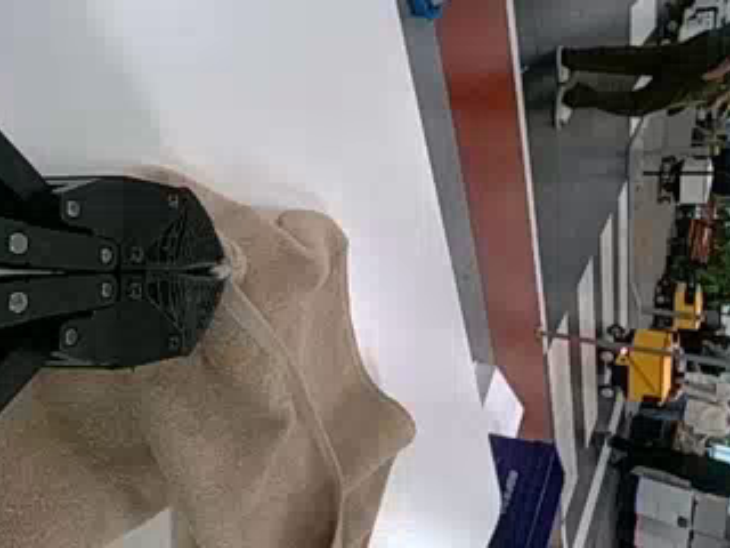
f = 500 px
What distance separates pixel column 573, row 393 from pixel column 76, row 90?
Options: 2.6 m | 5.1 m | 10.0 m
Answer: 5.1 m
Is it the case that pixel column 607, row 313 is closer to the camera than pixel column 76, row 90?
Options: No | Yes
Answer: No
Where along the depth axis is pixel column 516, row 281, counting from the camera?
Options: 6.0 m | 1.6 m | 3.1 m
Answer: 3.1 m
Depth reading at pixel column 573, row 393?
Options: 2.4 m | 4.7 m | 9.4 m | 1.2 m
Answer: 4.7 m
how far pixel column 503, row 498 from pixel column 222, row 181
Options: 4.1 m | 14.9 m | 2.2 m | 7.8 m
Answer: 2.2 m
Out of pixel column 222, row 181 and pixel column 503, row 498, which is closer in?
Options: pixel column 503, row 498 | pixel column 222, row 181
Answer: pixel column 222, row 181
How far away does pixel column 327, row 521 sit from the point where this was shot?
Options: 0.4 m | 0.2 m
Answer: 0.4 m
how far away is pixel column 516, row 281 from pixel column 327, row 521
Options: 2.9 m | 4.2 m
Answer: 2.9 m
